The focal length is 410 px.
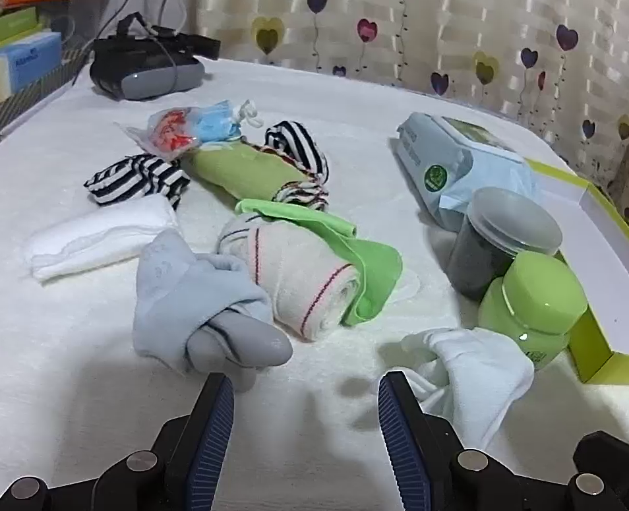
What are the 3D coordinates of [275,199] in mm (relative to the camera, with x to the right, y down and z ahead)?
(-23, -33, 239)

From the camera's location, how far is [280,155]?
282mm

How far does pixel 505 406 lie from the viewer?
15.3 centimetres

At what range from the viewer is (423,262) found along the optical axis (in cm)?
28.5

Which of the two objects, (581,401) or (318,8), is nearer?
(581,401)

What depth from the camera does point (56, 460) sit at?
0.441 feet

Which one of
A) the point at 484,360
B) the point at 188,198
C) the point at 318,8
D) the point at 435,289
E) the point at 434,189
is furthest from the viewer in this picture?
the point at 318,8

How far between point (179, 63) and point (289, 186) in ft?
1.08

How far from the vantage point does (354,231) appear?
0.23m

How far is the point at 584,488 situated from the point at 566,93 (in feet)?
3.46

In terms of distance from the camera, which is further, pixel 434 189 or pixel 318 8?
pixel 318 8

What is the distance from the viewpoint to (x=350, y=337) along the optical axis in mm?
220

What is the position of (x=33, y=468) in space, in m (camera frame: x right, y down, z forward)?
(-0.123, 0.091, 0.128)

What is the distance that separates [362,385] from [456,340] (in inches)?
2.22

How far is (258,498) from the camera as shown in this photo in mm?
144

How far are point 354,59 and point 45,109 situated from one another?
57.9 cm

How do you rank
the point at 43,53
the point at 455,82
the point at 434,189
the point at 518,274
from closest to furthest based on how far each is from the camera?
the point at 518,274 → the point at 434,189 → the point at 43,53 → the point at 455,82

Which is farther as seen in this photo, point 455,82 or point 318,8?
point 455,82

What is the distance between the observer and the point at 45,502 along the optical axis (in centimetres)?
5.7

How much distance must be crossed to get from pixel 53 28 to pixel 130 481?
2.738 ft

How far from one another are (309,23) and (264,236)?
63.2 cm

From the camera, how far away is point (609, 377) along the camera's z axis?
0.695 feet

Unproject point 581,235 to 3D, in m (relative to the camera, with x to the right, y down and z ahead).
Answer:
(0.287, -0.026, 0.370)
